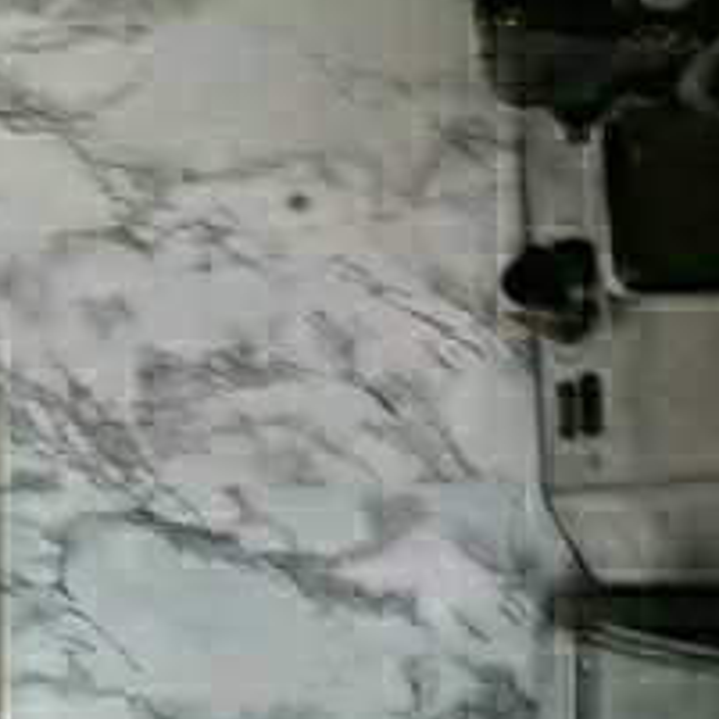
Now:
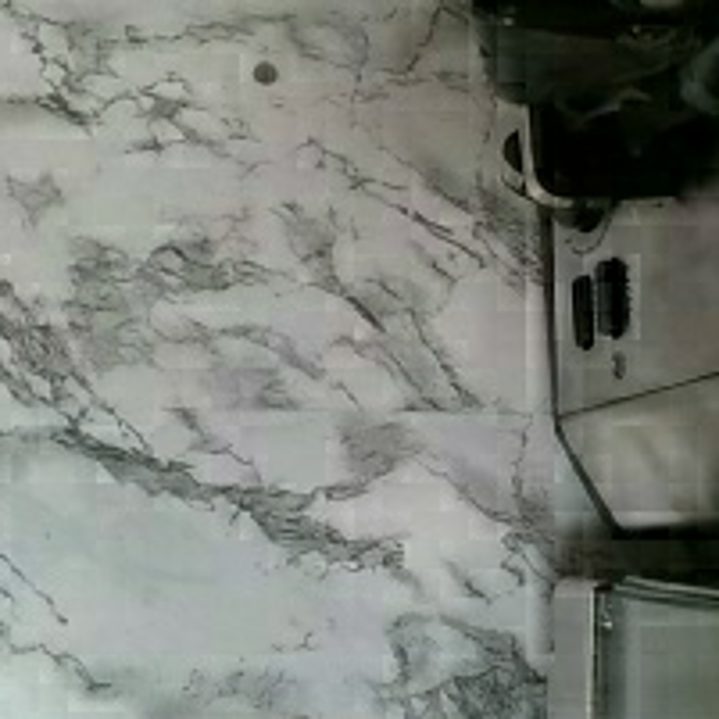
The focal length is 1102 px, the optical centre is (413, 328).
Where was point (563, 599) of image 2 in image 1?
[551, 638]
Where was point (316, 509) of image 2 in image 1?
[344, 569]
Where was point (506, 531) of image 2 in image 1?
[502, 581]
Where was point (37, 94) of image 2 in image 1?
[108, 228]
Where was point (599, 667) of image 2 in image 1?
[579, 699]
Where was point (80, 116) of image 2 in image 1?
[144, 244]
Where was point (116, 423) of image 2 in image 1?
[176, 502]
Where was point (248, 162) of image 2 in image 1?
[284, 278]
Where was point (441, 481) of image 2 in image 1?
[448, 541]
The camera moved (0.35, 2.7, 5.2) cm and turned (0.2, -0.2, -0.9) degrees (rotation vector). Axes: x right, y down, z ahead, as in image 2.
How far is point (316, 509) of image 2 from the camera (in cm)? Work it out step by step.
Same point in image 1: (344, 569)
Lens distortion: small
Corrected for the turn = (344, 569) rotated by (-0.2, 0.2, 0.9) degrees = (344, 572)
Parallax in y = 572 − 509 = 63 px
Pixels from centre = 572 − 328 = 244 px
Depth = (focal length × move down − pixels from centre × move ahead) ÷ parallax = (1102 × 2.7 − 244 × 5.2) ÷ 63 = (2975.4 − 1268.8) ÷ 63 = 1706.6 ÷ 63 = 27.1 cm
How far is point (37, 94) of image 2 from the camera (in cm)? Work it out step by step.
Same point in image 1: (108, 228)
Lens distortion: small
Corrected for the turn = (108, 228) rotated by (-0.2, 0.2, 0.9) degrees = (114, 227)
Parallax in y = 227 − 94 = 133 px
Pixels from centre = 227 − 328 = -101 px
Depth = (focal length × move down − pixels from centre × move ahead) ÷ parallax = (1102 × 2.7 − (-101) × 5.2) ÷ 133 = (2975.4 − (-525.2)) ÷ 133 = 3500.6 ÷ 133 = 26.3 cm
